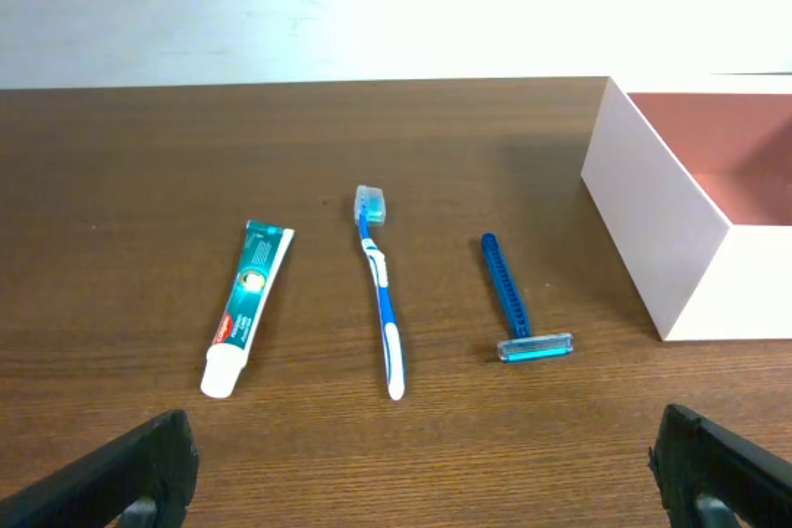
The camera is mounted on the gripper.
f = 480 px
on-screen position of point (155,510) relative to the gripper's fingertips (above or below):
Below.
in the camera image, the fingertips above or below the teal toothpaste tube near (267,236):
Below.
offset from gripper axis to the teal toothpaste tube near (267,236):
4.6 inches to the left, 2.3 inches down.
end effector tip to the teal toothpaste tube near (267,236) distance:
10.8 inches.
